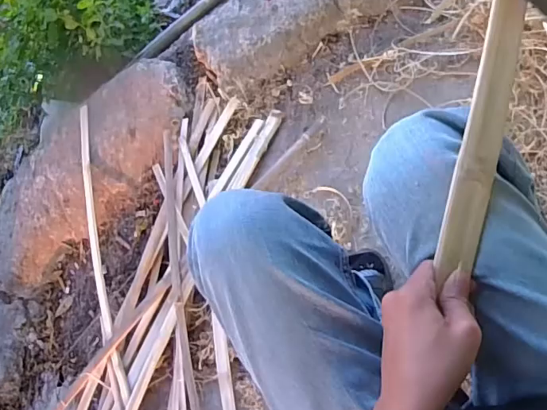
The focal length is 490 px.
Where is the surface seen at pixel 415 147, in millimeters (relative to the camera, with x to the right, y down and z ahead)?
(113, -46, 378)

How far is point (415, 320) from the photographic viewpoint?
0.323 m

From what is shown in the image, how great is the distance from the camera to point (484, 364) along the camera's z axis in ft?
1.242

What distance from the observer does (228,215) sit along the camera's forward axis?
43.6 centimetres

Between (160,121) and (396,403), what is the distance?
936 mm

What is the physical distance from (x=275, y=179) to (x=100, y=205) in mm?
464

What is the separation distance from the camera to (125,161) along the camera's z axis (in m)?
1.142

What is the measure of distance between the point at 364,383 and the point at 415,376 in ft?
0.357

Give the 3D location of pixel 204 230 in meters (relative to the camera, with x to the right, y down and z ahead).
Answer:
(-0.064, 0.023, 0.448)

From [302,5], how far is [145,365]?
0.839m

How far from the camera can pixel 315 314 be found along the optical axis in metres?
0.418

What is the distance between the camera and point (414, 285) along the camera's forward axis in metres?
0.339

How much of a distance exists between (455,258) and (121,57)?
1.331 metres

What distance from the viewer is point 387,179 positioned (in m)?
0.390

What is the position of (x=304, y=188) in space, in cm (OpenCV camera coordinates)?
(6.3, -3.3, 98.8)

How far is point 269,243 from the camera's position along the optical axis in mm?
425

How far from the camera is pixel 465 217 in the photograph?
353 millimetres
